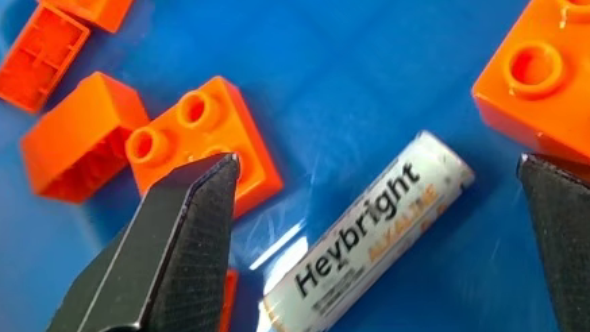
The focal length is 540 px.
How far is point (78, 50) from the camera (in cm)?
17.4
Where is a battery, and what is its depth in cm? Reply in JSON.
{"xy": [369, 234], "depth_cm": 10.5}
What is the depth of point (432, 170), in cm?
10.3
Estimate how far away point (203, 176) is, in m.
0.086
